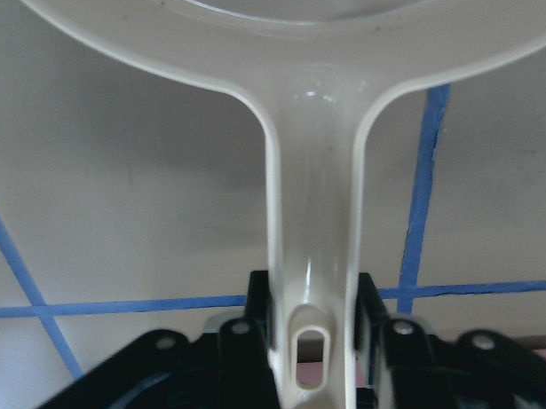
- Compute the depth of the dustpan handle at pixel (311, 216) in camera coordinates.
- 6.1 in
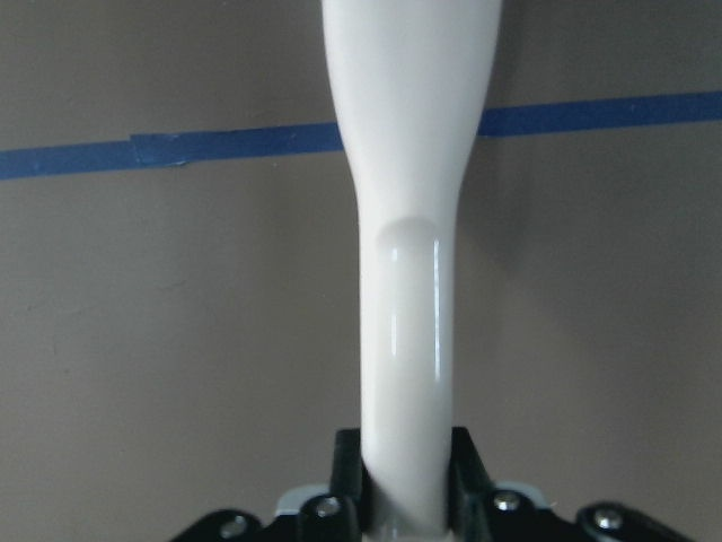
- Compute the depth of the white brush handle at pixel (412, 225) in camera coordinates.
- 4.4 in
